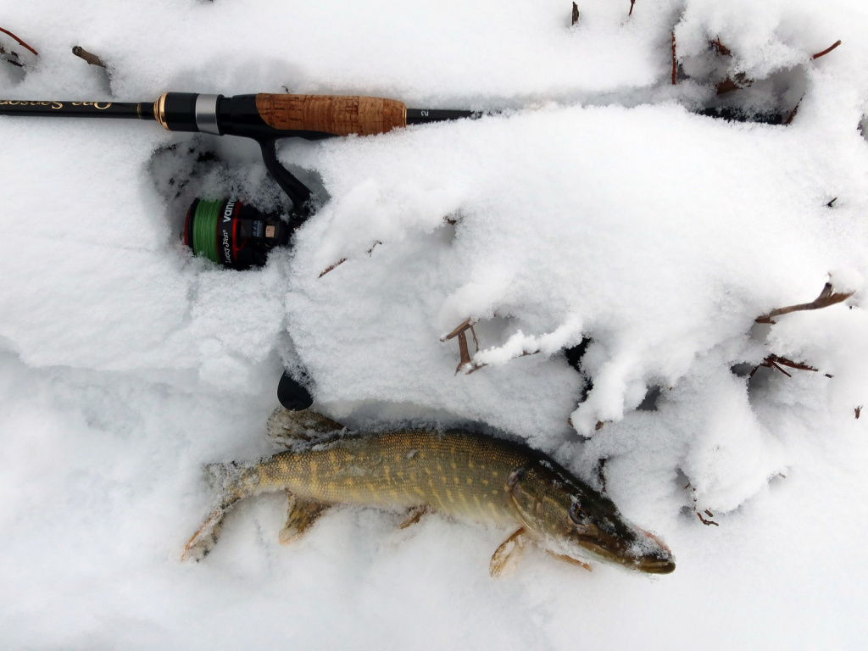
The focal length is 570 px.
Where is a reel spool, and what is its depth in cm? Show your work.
Location: (232, 232)
Edge pixels: (184, 225), (288, 242)
Size in the image = √((288 - 184)² + (242 - 225)²) = 105 px
Physical size ≈ 7.8 cm
Depth = focal length × physical size / size in the image = 570 × 7.8 / 105 = 42.3 cm
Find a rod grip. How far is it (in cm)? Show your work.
Location: (331, 114)
Edge pixels: (256, 108), (405, 117)
Size in the image = √((405 - 256)² + (117 - 108)²) = 149 px
Physical size ≈ 10.2 cm
Depth = focal length × physical size / size in the image = 570 × 10.2 / 149 = 39.0 cm
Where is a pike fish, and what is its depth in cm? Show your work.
Location: (436, 489)
Edge pixels: (214, 464), (661, 541)
Size in the image = √((661 - 214)² + (541 - 464)²) = 454 px
Physical size ≈ 32.5 cm
Depth = focal length × physical size / size in the image = 570 × 32.5 / 454 = 40.8 cm
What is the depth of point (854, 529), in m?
0.398
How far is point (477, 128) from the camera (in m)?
0.389
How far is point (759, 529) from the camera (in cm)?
40.1
